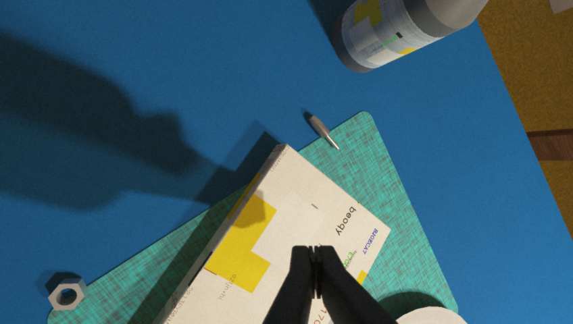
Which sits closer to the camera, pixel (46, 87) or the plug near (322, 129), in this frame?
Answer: pixel (46, 87)
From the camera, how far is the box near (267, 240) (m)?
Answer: 0.199 m
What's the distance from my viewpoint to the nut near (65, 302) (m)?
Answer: 0.167 m
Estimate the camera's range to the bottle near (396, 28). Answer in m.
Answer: 0.188 m
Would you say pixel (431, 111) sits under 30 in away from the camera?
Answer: yes
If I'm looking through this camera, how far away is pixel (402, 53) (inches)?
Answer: 8.4 in
